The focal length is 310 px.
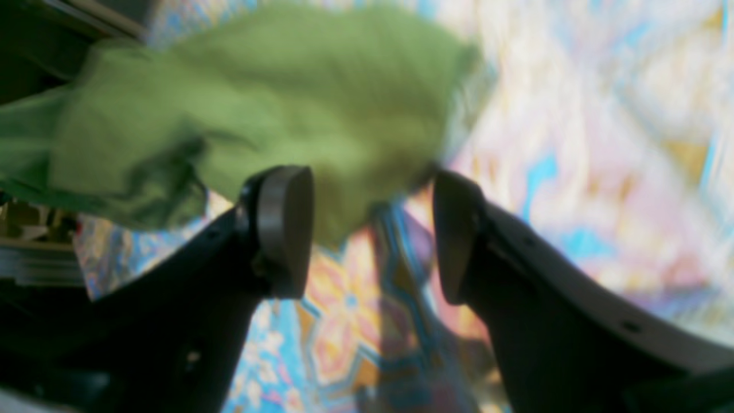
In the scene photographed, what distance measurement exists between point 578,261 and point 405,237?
0.231 ft

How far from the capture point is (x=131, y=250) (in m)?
0.391

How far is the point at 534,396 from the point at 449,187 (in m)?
0.057

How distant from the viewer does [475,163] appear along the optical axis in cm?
13.9

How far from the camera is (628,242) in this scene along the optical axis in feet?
0.327

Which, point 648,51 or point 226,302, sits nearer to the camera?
point 226,302

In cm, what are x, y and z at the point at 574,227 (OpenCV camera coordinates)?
(7.3, 0.7, 11.0)

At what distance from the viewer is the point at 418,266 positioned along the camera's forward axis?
14.5 centimetres

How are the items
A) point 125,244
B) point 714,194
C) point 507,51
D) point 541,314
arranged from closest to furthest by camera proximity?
point 541,314, point 714,194, point 507,51, point 125,244

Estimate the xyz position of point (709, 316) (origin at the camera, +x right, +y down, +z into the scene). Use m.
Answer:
(0.094, 0.030, 0.085)

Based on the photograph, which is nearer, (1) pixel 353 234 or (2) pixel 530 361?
(2) pixel 530 361

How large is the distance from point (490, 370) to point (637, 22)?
0.140 metres

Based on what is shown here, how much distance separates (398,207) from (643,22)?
11.8 cm

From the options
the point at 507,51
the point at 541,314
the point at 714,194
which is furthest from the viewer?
the point at 507,51

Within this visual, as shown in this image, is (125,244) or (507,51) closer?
(507,51)

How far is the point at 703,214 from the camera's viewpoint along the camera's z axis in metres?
0.091

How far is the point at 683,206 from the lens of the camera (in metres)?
0.094

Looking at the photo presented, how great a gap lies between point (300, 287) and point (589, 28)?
0.484ft

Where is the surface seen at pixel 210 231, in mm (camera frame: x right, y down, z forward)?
(-41, 6, 82)

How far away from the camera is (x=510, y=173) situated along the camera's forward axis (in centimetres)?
12.9

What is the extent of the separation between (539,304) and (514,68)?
11.5cm

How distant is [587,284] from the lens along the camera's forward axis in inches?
2.45

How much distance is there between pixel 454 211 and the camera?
0.309ft
